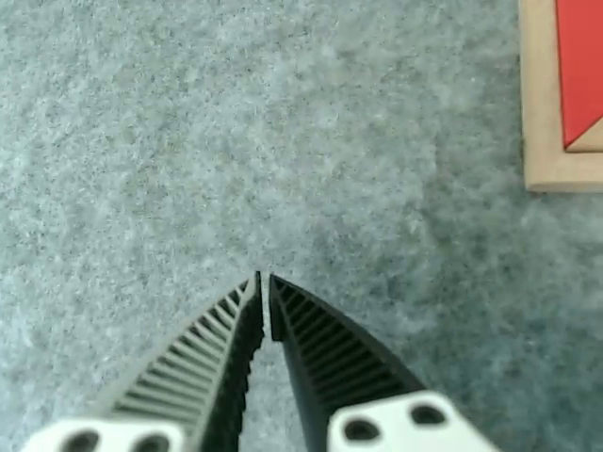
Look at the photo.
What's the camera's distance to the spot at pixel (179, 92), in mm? Maybe 181 mm.
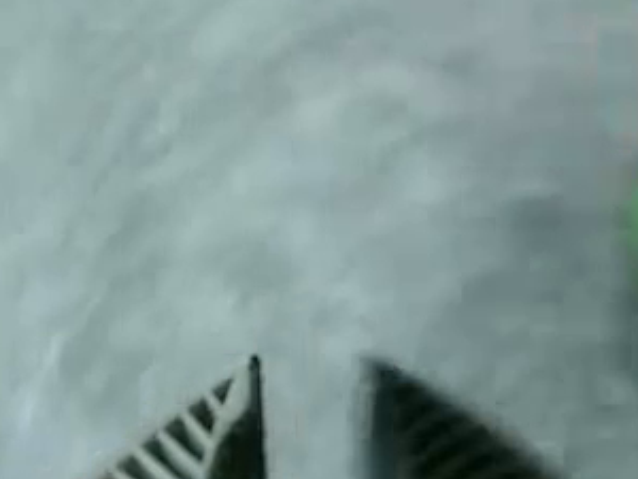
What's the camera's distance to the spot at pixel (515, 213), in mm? Maybe 190 mm.
